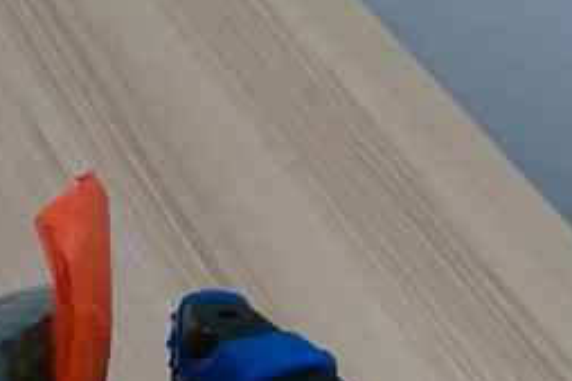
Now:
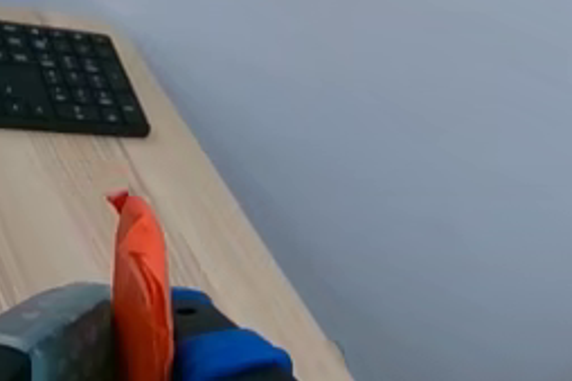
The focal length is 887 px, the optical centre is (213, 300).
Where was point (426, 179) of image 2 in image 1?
out of view
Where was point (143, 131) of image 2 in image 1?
out of view
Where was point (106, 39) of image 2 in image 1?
out of view
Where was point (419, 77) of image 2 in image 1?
out of view
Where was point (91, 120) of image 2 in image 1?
out of view
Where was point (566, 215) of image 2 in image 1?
out of view
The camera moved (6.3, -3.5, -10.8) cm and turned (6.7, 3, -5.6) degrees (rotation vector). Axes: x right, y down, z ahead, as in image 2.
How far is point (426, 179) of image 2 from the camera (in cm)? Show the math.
In image 1: out of view, so can't triangulate
Estimated depth: about 80.9 cm
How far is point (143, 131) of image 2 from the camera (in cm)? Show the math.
In image 1: out of view, so can't triangulate
Estimated depth: about 68.7 cm
